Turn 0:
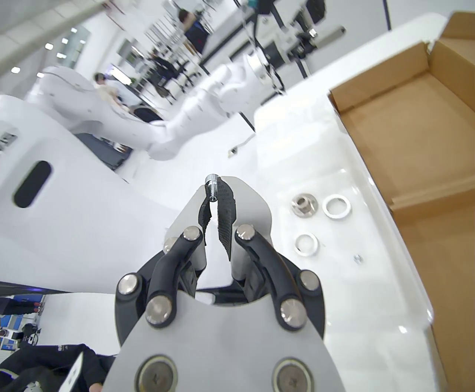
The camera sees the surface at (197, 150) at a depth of 247.8 centimetres.
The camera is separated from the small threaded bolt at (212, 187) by 12.6 centimetres.
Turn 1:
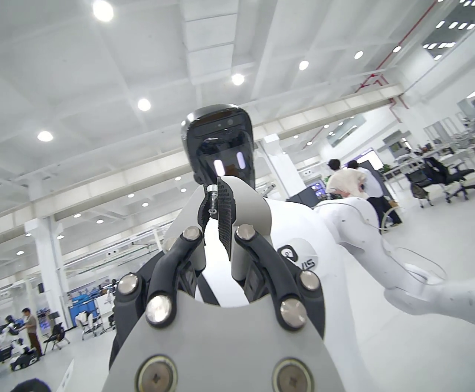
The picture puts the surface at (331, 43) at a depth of 387.3 centimetres.
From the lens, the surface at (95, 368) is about 252.4 centimetres away.
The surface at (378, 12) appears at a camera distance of 337.0 centimetres.
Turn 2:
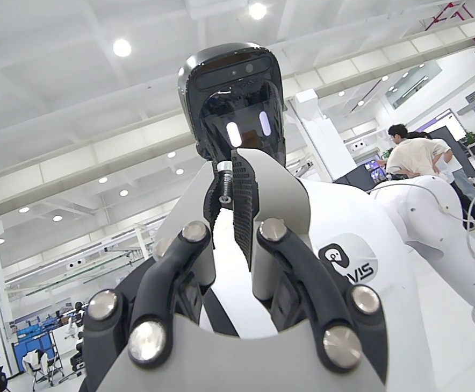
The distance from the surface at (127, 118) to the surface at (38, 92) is 140.7 centimetres.
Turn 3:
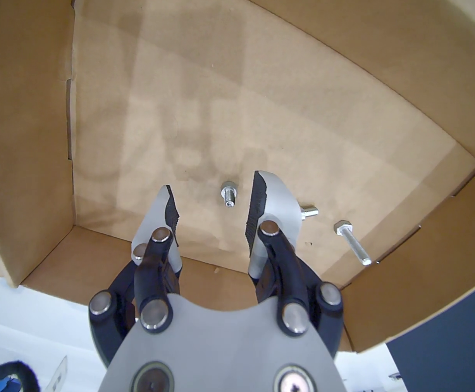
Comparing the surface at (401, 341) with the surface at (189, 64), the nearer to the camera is the surface at (189, 64).
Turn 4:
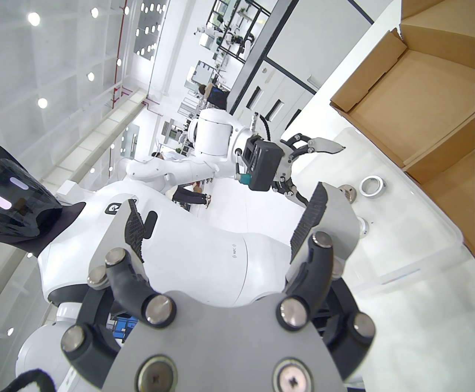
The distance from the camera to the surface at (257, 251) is 48.9 centimetres.
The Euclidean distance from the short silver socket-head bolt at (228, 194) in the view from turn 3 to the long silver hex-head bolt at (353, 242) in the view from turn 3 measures 11.1 centimetres.
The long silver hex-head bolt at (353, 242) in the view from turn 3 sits 15.6 centimetres from the camera.
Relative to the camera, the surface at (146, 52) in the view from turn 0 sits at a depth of 414.5 centimetres.
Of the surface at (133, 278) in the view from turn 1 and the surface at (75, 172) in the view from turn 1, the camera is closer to the surface at (133, 278) in the view from turn 1.
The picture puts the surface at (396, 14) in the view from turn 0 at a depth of 58.5 centimetres.
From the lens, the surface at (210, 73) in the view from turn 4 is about 397.0 centimetres away.
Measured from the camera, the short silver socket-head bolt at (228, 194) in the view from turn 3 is 13.8 centimetres away.
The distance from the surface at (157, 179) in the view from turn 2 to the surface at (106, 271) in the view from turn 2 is 242.8 centimetres.
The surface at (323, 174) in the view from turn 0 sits 40.4 centimetres from the camera.
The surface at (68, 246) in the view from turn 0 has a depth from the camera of 25.3 centimetres.
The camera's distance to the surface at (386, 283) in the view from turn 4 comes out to 29.4 centimetres.
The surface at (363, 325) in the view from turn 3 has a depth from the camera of 19.2 centimetres.
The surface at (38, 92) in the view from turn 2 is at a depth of 384.9 centimetres.
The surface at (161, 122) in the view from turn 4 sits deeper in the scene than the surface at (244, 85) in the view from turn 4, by 439.9 centimetres.
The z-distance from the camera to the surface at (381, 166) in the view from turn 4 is 37.3 centimetres.
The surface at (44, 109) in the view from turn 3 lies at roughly 9.2 centimetres from the camera.
